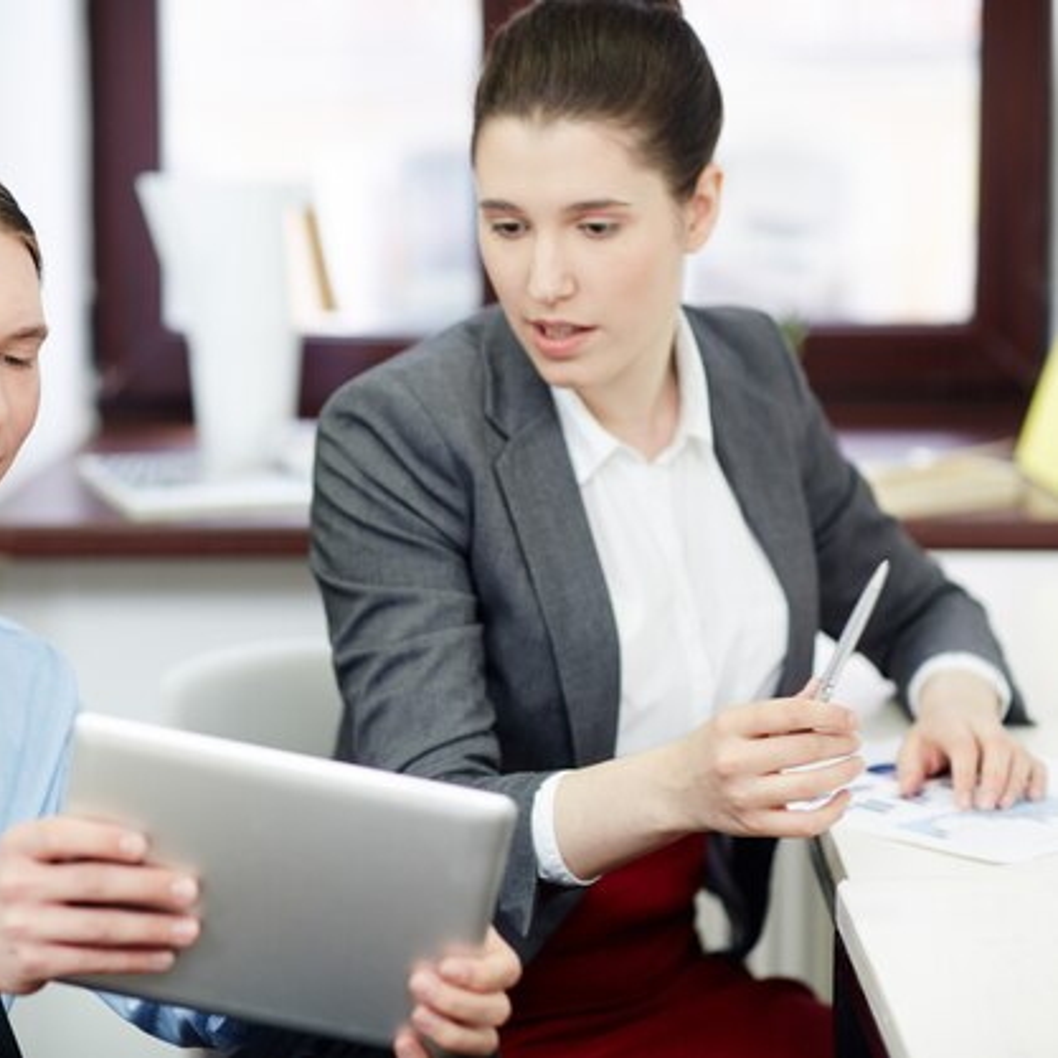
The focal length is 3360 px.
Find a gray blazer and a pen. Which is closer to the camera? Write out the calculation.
Gray blazer: pixel (531, 577), depth: about 237.4 cm
Pen: pixel (851, 633), depth: about 207.2 cm
Compare the depths: 207.2 < 237.4
Closer: pen
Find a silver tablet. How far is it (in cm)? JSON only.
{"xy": [295, 871], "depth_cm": 181.1}
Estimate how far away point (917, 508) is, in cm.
302.9
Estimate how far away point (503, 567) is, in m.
2.38
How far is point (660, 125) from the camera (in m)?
2.35
